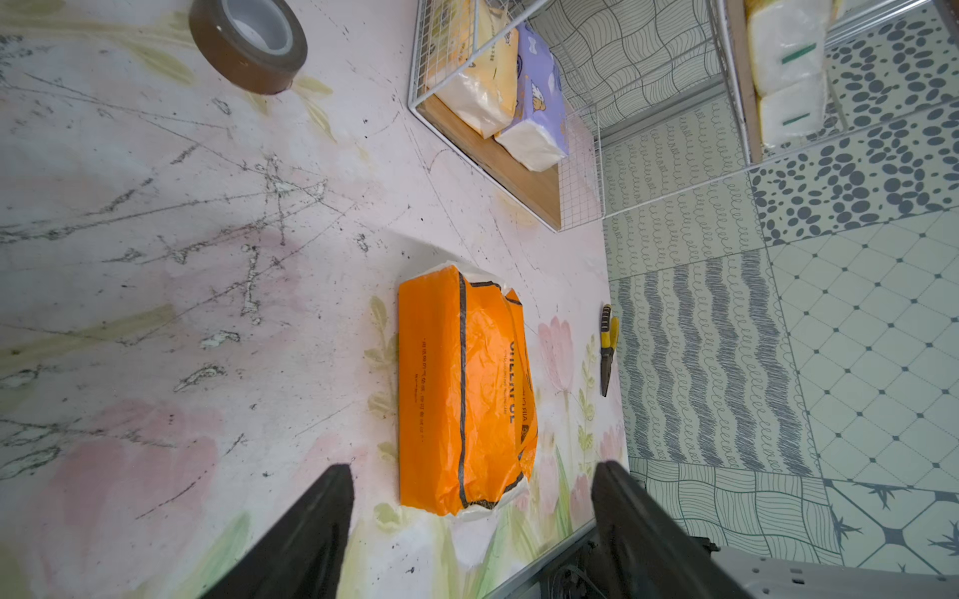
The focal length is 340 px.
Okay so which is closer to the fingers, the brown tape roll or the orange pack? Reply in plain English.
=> Checking the brown tape roll against the orange pack, the one nearer my gripper is the orange pack.
